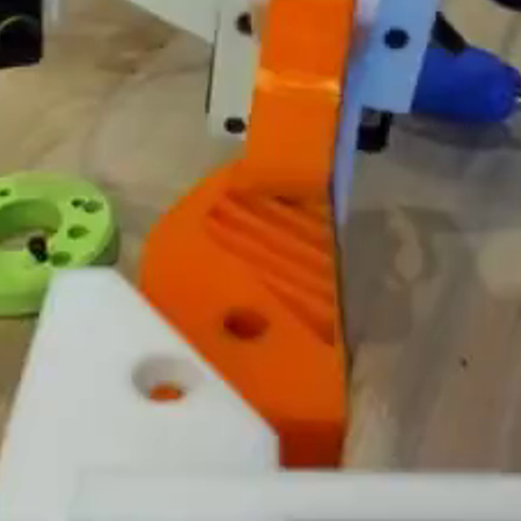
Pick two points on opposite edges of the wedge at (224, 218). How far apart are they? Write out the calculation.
Actual size ~ 3.7 cm
Opposite edges: (161, 217), (334, 220)
Size in pixels = sqrt((334 - 161)**2 + (220 - 217)**2) = 173 px
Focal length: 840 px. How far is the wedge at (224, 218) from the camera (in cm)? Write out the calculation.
Distance = focal length * actual size / size in pixels = 840 * 3.7 / 173 = 18.0 cm
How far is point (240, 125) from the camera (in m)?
0.290
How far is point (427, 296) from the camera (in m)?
0.394
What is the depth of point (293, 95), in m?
0.181
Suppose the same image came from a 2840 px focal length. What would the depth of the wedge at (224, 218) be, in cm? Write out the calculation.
Distance = focal length * actual size / size in pixels = 2840 * 3.7 / 173 = 60.7 cm
